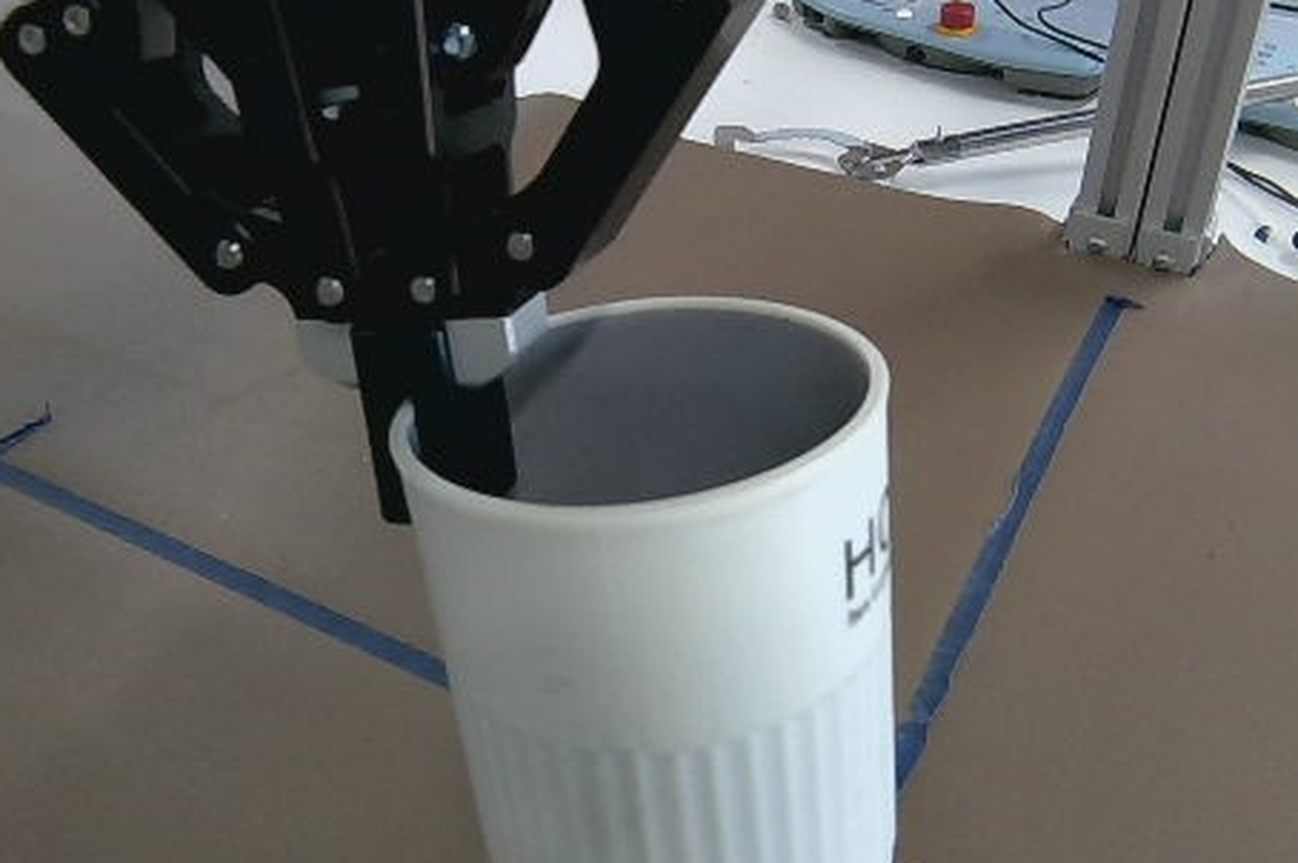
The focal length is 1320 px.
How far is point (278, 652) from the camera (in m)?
0.474
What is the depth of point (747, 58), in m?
1.125
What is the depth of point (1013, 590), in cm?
49.3
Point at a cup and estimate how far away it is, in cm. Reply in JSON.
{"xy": [667, 612], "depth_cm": 20.4}
